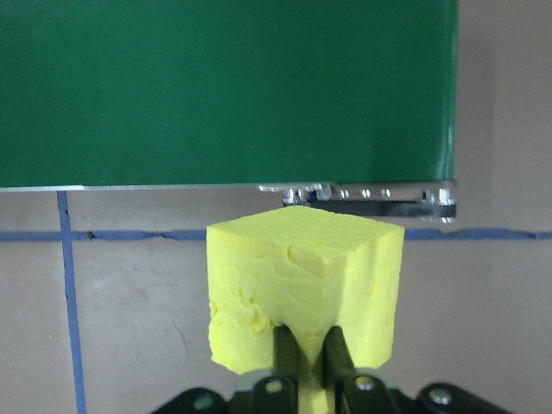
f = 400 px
Relative to the camera, the block at pixel 303,285 sits at a depth of 15 centimeters.
In camera coordinates, the spot at 413,171 has a depth of 26 centimeters.
The range from the camera to the spot at 166,220 is 37 centimeters.
The camera is separated from the spot at 262,335 by 16 centimeters.
Measured from the camera, the spot at 387,102 is 26 centimeters away.
distance from the block at pixel 303,285 to the spot at 413,171 is roughly 15 centimeters
The estimated depth of the spot at 399,104 from the camera is 26 centimeters.
